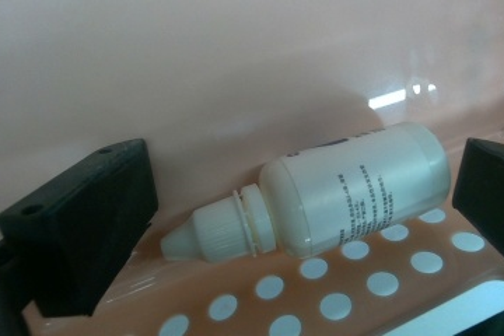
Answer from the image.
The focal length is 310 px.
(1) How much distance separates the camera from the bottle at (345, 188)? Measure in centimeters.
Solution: 8.3 centimeters
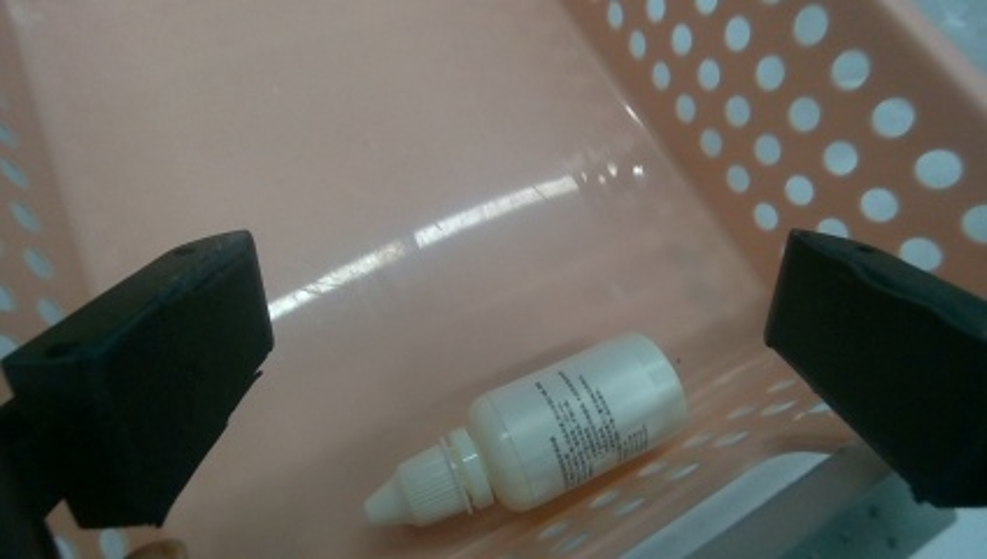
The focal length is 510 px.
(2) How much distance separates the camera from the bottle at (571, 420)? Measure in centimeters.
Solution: 12.4 centimeters
